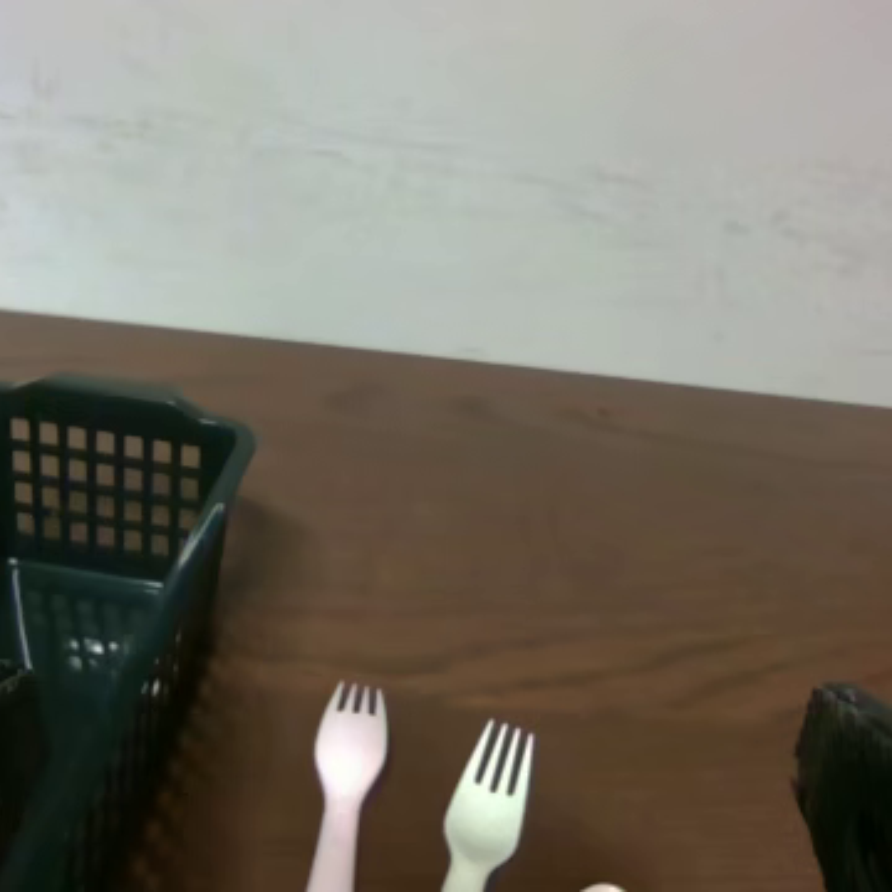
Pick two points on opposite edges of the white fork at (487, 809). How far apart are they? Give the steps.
True size: about 2.5 cm
Edges: (451, 802), (521, 817)
Apparent size = sqrt((521 - 451)^2 + (817 - 802)^2) = 72 px
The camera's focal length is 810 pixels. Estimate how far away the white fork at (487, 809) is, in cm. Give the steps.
Depth = focal length * true size / apparent size = 810 * 2.5 / 72 = 28.1 cm
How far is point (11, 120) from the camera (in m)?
0.526
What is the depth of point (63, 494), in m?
0.340
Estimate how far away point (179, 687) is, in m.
0.285
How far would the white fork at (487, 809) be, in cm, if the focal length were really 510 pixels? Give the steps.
Depth = focal length * true size / apparent size = 510 * 2.5 / 72 = 17.7 cm
